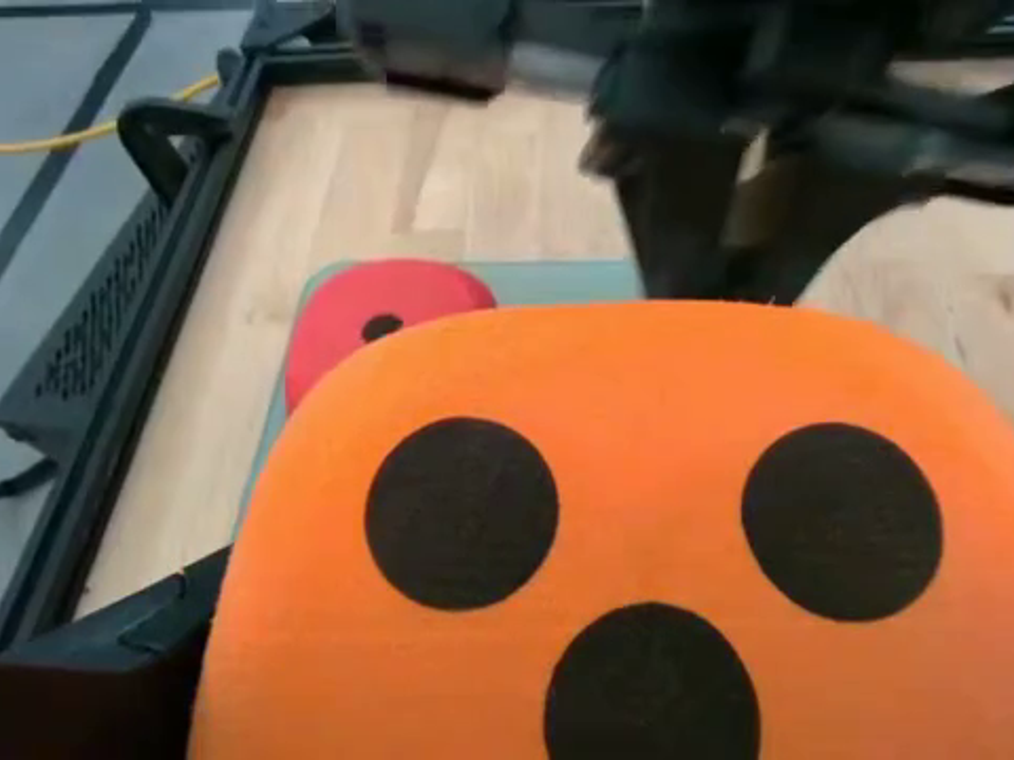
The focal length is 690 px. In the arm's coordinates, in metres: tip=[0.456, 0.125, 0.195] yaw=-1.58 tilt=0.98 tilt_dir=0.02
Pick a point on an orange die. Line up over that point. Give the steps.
Orange die: at (651, 526)
Spot straight below the gripper: (624, 507)
Offset right in the picture ≈ 0.000 m
Offset up in the picture ≈ -0.023 m
Picture right, in the arm's axes = (cos(yaw), sin(yaw)) = (cos(-1.58), sin(-1.58)) = (-0.009, -1.000)
Picture up, in the arm's axes = (-sin(yaw), cos(yaw)) = (1.000, -0.009)
Move = offset right × picture right + offset up × picture up = 0.000 × (-0.009, -1.000) + (-0.023) × (1.000, -0.009) = (-0.023, 0.000) m
New position = tip + move = (0.456, 0.125) + (-0.023, 0.000) = (0.433, 0.125) m
Length of the move = √((-0.023)² + 0.000²) = 0.023 m
Already lined up (within 0.02 m)? 0.023 ≥ 0.02, so no
